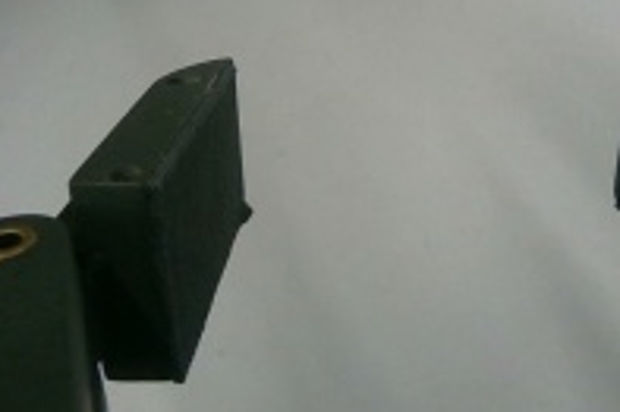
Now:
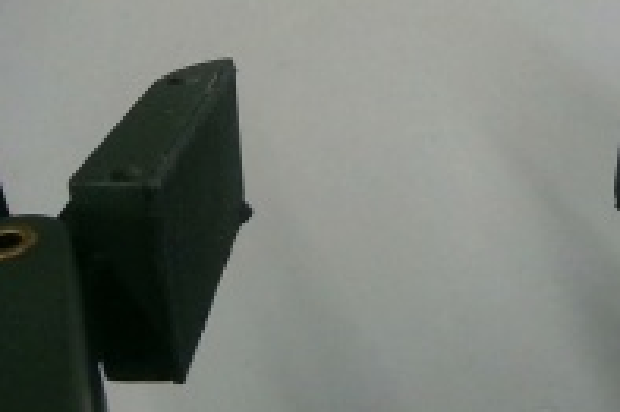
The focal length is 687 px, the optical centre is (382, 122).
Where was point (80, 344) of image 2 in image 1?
on the gripper
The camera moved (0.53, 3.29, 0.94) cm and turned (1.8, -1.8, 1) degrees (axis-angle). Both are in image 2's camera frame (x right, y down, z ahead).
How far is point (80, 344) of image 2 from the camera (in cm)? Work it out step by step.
Same point in image 1: it moves with the camera, so can't triangulate
Estimated depth ~ 6.0 cm
